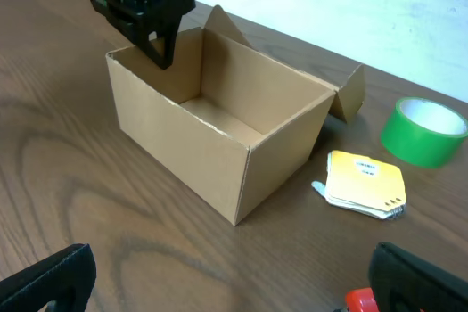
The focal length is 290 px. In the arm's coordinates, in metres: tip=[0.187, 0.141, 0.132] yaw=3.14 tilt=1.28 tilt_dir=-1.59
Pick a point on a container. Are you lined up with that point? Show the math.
Container: at (214, 134)
Where the gripper would land, going straight down: below the image
Error right in the image ≈ -0.010 m
Error up in the image ≈ 0.138 m
Image right, in the arm's axes = (cos(yaw), sin(yaw)) = (cos(3.14), sin(3.14)) = (-1.000, 0.002)
Image up, in the arm's axes = (-sin(yaw), cos(yaw)) = (-0.002, -1.000)
Move = error right * image right + error up * image up = -0.010 * (-1.000, 0.002) + 0.138 * (-0.002, -1.000) = (0.010, -0.138) m
Goal = tip + move = (0.187, 0.141) + (0.010, -0.138) = (0.197, 0.003) m
Distance to move = sqrt(0.010^2 + (-0.138)^2) = 0.138 m
Lined up (within 0.02 m)? 0.138 >= 0.02, so no
